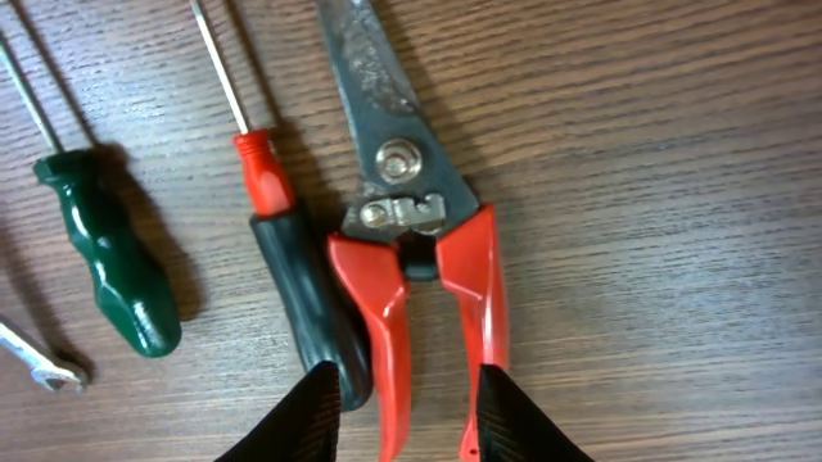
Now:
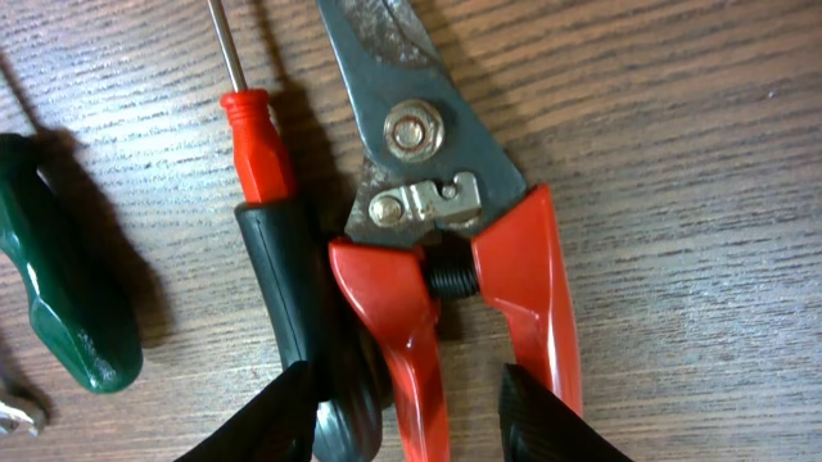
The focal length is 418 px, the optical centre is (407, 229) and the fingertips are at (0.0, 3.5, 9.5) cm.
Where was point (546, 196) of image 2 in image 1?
[491, 214]
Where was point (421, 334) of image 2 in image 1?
[395, 306]
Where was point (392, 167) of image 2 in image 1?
[381, 184]
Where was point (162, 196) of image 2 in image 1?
[201, 202]
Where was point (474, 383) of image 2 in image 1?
[435, 341]
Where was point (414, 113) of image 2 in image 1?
[400, 151]
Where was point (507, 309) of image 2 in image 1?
[459, 293]
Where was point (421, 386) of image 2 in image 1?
[393, 345]
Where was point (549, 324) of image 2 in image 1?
[488, 305]
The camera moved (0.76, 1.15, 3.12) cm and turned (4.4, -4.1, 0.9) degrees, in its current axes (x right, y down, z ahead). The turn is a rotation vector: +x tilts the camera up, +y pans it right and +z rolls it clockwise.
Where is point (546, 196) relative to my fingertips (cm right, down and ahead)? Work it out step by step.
Match in image 1: (491, 214)
Lens distortion: small
Corrected for the turn = (491, 214) rotated by (-4.4, 4.1, -0.9) degrees = (523, 245)
Shift in y = 245 − 196 = 49 px
Pixels from centre = 245 − 229 = 16 px
Depth = (focal length × move down − pixels from centre × move ahead) / shift = (418 × 1.15 − 16 × 3.12) / 49 = (480.7 − 49.92) / 49 = 430.78 / 49 = 8.8 cm
Right of the camera = (x − centre x) × depth / focal length = (546 − 407) × 8.8 / 418 = 2.9 cm
Down from the camera = (y − centre y) × depth / focal length = (196 − 229) × 8.8 / 418 = -0.7 cm
Offset = (right, down, depth) − fingertips = (2.9, -0.7, 8.8) − (0.0, 3.5, 9.5) = (2.9, -4.2, -0.7) cm
Between the fingers? no
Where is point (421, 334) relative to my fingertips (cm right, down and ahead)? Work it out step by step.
Match in image 1: (395, 306)
Lens distortion: small
Corrected for the turn = (395, 306) rotated by (-4.4, 4.1, -0.9) degrees = (426, 340)
Shift in y = 340 − 334 = 6 px, too small to triangulate
Estimated depth ≈ 9.3 cm
Right of the camera = (x − centre x) × depth / focal length = (421 − 407) × 9.3 / 418 = 0.3 cm
Down from the camera = (y − centre y) × depth / focal length = (334 − 229) × 9.3 / 418 = 2.3 cm
Offset = (right, down, depth) − fingertips = (0.3, 2.3, 9.3) − (0.0, 3.5, 9.5) = (0.3, -1.2, -0.2) cm
Between the fingers? maybe
